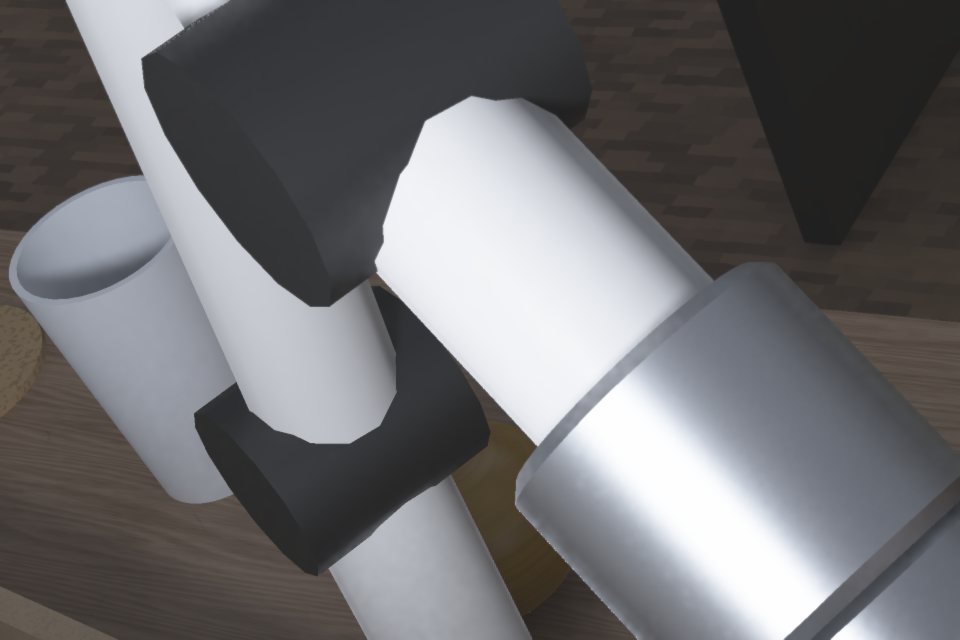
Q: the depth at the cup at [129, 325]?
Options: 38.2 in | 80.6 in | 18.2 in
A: 38.2 in
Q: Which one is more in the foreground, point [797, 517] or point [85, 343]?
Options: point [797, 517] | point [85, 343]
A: point [797, 517]
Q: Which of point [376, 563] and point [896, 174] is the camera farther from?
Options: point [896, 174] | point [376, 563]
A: point [896, 174]
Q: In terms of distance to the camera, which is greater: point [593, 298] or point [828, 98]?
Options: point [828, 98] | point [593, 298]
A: point [828, 98]
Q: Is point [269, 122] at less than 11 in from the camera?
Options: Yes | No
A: No
